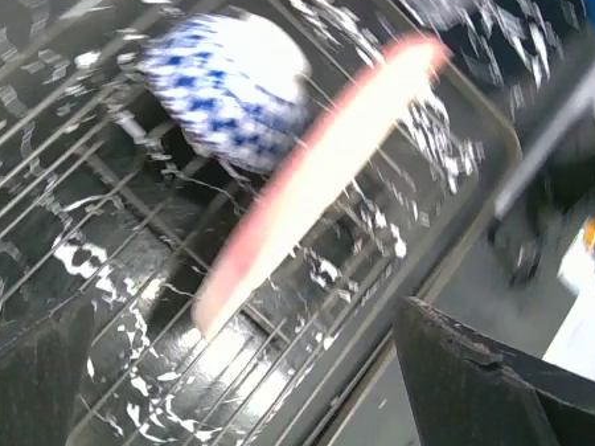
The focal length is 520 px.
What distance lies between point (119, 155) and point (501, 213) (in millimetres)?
340

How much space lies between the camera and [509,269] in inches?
18.78

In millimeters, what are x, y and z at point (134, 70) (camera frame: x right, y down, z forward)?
(-127, -118, 394)

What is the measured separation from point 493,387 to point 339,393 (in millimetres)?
326

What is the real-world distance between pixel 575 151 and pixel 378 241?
243 mm

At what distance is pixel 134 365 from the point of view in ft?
1.147

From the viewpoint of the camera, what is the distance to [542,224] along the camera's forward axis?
49.8 cm

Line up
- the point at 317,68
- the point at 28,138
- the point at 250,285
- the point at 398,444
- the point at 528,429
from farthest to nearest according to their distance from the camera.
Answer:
the point at 317,68
the point at 398,444
the point at 28,138
the point at 250,285
the point at 528,429

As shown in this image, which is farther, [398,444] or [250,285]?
[398,444]

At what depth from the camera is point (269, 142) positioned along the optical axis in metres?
0.314

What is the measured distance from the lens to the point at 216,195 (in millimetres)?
397

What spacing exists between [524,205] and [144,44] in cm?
36.6

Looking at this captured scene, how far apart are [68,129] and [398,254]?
28.2 centimetres

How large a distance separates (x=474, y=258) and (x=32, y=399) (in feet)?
1.388

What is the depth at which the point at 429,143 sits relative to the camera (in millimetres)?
480

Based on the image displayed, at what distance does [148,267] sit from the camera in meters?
0.367

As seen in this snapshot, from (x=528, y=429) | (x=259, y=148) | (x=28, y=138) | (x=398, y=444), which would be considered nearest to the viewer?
(x=528, y=429)

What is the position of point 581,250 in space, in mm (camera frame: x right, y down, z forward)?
(268, 27, 511)

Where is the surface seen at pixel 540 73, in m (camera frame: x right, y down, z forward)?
(0.245, -0.152, 0.549)

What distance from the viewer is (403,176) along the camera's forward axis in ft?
1.521

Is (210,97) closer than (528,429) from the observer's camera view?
No

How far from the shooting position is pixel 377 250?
439 mm

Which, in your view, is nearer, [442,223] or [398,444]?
[398,444]
